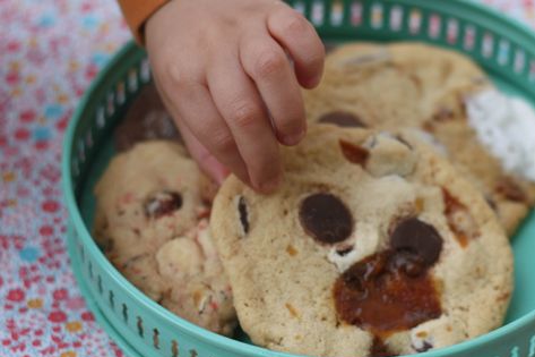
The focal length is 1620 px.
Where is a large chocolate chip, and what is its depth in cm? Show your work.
Pixel: (417, 239)
Opposite edges: (396, 228), (440, 252)
Size in the image = sqrt((440 - 396)^2 + (252 - 228)^2) = 50 px
True size ≈ 1.7 cm
Distance = focal length * true size / size in the image = 1620 * 1.7 / 50 = 55.1 cm
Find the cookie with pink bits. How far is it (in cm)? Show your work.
Pixel: (164, 231)
Opposite edges: (126, 152), (214, 331)
Size in the image = sqrt((214 - 126)^2 + (331 - 152)^2) = 199 px
True size ≈ 6.9 cm
Distance = focal length * true size / size in the image = 1620 * 6.9 / 199 = 56.2 cm
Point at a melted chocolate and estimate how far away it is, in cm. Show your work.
Pixel: (387, 294)
Opposite edges: (335, 297), (437, 290)
Size in the image = sqrt((437 - 335)^2 + (297 - 290)^2) = 102 px
True size ≈ 3.4 cm
Distance = focal length * true size / size in the image = 1620 * 3.4 / 102 = 54.0 cm
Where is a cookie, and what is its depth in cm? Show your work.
Pixel: (362, 249)
Opposite edges: (213, 236), (511, 261)
Size in the image = sqrt((511 - 213)^2 + (261 - 236)^2) = 299 px
True size ≈ 10.1 cm
Distance = focal length * true size / size in the image = 1620 * 10.1 / 299 = 54.7 cm
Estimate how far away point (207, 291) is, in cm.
53.7
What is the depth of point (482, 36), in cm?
66.2
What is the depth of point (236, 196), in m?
0.54
